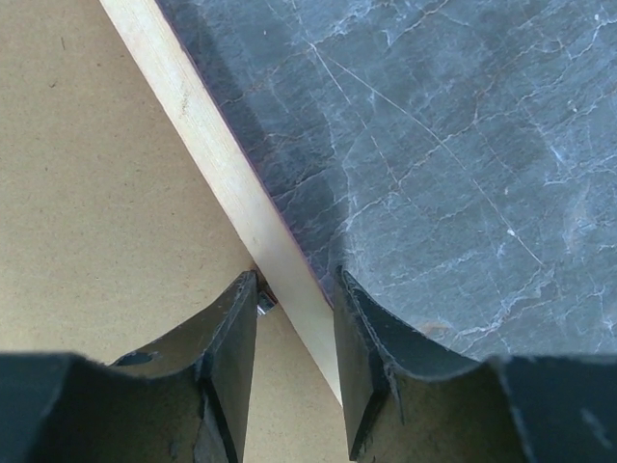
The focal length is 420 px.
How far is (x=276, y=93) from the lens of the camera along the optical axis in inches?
6.08

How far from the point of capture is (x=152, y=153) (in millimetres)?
149

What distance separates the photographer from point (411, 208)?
0.538ft

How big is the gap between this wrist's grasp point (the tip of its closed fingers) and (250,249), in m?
0.023

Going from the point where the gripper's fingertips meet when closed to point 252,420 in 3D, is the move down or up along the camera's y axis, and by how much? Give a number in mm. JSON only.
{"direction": "down", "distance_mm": 59}

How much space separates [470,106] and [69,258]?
16.0 centimetres

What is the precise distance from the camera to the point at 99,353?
15.8 centimetres

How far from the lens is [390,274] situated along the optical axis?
167 mm

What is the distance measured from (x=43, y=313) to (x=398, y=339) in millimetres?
134

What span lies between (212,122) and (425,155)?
8.1 centimetres

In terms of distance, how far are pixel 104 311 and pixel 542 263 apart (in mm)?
174

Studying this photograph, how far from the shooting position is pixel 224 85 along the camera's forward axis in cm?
15.3

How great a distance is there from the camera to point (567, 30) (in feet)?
0.519

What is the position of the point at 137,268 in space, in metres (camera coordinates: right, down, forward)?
(-0.064, 0.014, 0.154)

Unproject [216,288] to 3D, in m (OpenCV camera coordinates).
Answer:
(-0.035, 0.022, 0.160)

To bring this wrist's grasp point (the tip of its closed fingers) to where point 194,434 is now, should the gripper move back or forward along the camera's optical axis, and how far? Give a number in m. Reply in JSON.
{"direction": "back", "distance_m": 0.088}

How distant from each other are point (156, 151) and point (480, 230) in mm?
128

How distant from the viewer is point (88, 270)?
152 millimetres

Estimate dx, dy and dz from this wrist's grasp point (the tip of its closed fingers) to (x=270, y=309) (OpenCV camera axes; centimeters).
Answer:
(-1.0, 1.4, 1.7)

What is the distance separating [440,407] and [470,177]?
0.435ft

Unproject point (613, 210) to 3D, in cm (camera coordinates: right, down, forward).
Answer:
(12.3, -0.8, 17.0)

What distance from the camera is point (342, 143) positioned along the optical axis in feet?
0.521
